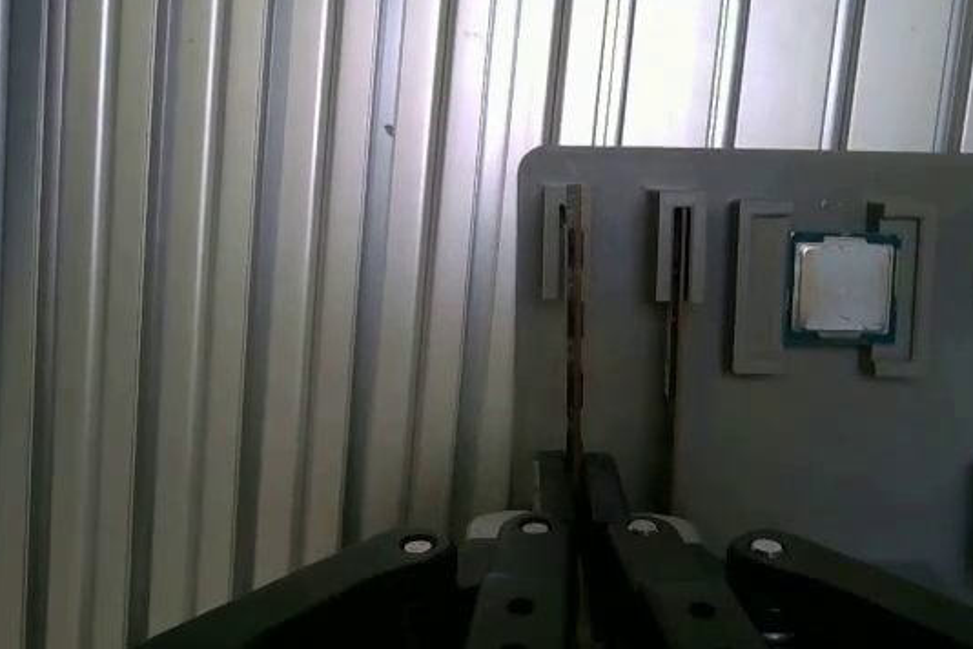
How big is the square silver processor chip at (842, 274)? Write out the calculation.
Physical size ≈ 3.4 cm
Opposite edges: (840, 338), (844, 235)
Size in the image = sqrt((844 - 840)^2 + (338 - 235)^2) = 103 px
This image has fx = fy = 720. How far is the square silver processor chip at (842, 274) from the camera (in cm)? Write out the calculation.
Depth = focal length * physical size / size in the image = 720 * 3.4 / 103 = 23.8 cm
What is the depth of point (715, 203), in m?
0.241
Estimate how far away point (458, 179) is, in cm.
25.0
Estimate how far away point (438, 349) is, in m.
0.255
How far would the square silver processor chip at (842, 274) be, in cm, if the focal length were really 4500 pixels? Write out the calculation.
Depth = focal length * physical size / size in the image = 4500 * 3.4 / 103 = 148.5 cm
